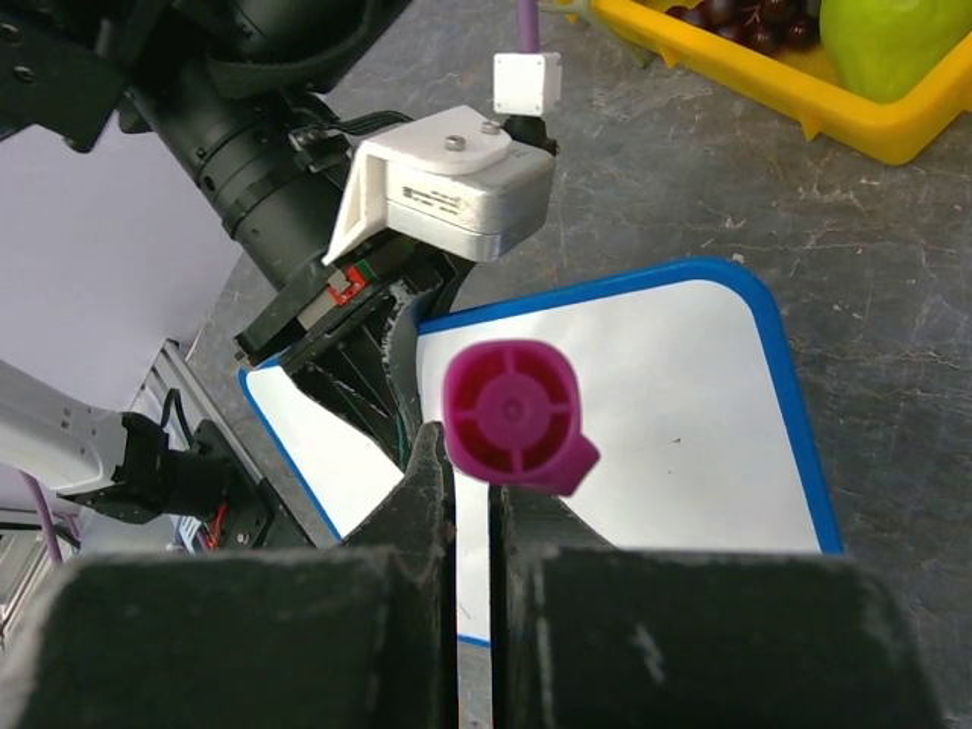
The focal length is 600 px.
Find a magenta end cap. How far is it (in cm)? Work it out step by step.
Pixel: (511, 418)
Edges: (521, 340), (521, 485)
Apparent size = 485 - 340 = 145 px
True size ≈ 1.9 cm
Distance from the camera = focal length × true size / apparent size = 600 × 1.9 / 145 = 7.9 cm
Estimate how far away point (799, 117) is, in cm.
33.3
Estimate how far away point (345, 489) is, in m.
0.344
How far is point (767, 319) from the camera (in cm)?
16.8
